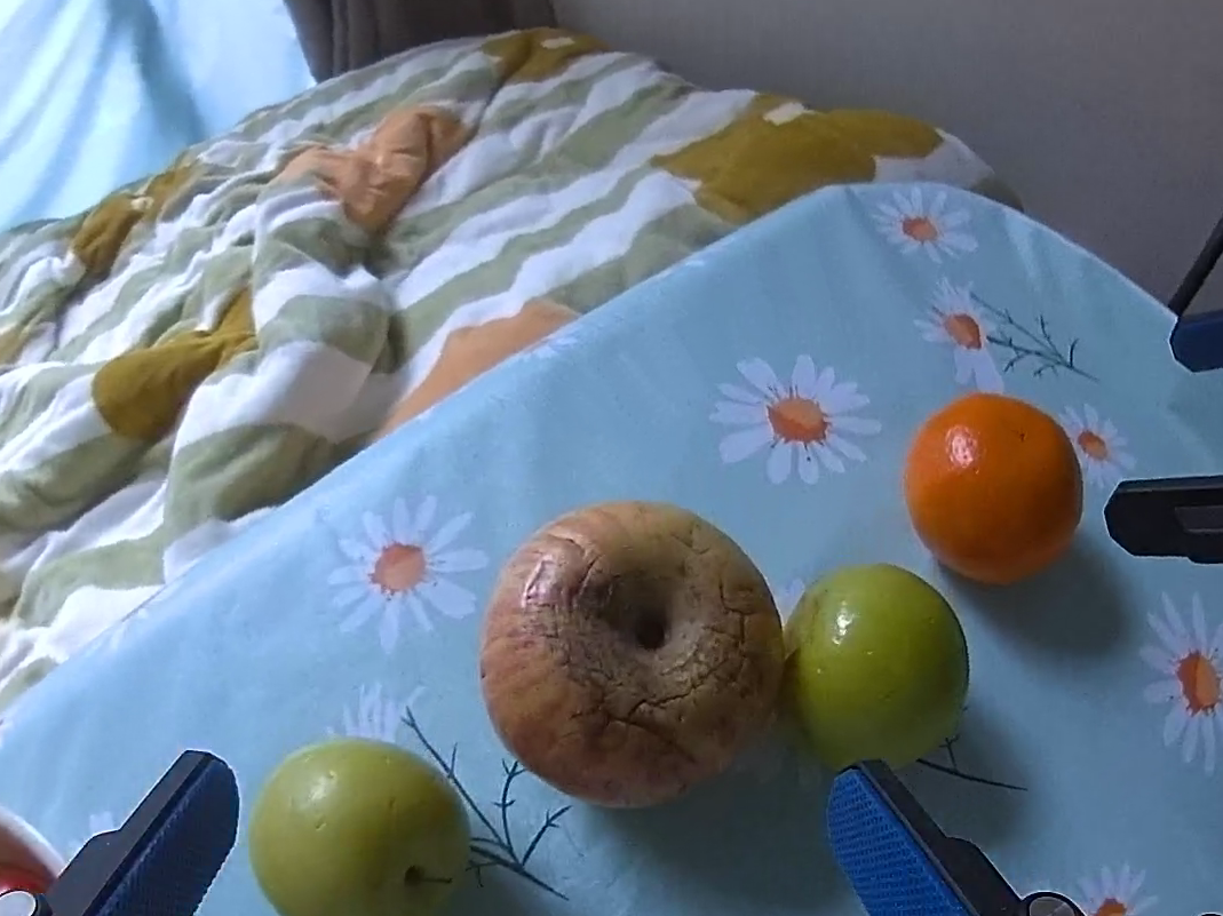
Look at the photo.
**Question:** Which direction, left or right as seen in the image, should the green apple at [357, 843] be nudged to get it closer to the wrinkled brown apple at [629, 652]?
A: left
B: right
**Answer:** B

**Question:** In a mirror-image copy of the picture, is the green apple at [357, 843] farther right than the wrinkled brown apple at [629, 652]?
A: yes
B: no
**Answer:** A

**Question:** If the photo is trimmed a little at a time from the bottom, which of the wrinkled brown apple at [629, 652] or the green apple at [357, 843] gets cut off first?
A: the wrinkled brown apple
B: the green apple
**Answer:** B

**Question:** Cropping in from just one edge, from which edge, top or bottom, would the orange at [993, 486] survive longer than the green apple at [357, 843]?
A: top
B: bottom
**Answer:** B

